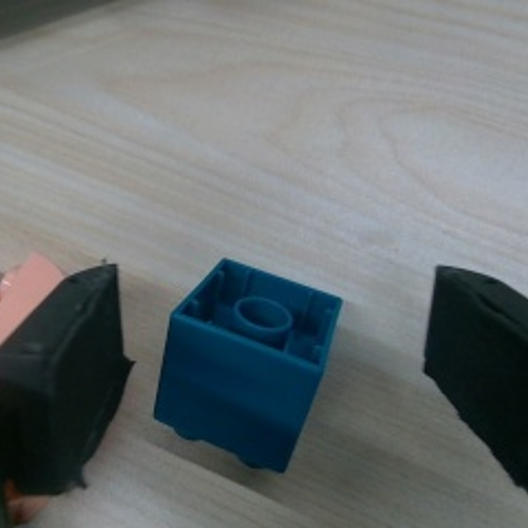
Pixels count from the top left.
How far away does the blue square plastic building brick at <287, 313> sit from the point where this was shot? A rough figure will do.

approximately 3 in

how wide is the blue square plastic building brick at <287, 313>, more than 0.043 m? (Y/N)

N

